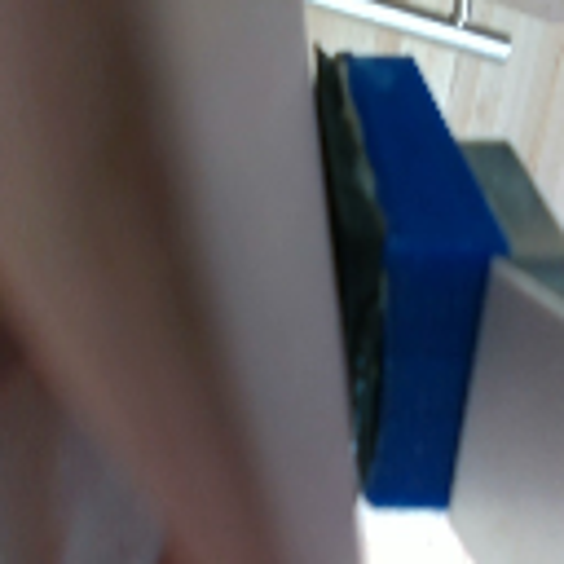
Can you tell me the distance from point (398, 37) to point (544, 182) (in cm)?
22.9

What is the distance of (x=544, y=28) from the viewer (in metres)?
0.646

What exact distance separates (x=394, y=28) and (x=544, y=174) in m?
0.234

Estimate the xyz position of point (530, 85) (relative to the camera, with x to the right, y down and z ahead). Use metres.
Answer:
(0.296, -0.174, 0.656)

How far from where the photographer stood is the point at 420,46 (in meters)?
0.634

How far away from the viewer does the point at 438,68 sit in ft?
2.099

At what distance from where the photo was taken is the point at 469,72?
64.5 centimetres

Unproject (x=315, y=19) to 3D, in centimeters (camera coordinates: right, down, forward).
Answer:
(3.6, -22.0, 61.7)

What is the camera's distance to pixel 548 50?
0.651 m

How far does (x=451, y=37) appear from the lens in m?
0.633

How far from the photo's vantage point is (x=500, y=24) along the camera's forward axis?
25.18 inches

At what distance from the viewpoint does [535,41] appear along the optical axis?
0.647 meters

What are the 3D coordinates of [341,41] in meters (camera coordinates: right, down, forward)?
(0.067, -0.204, 0.624)

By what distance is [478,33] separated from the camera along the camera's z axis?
63.7 centimetres
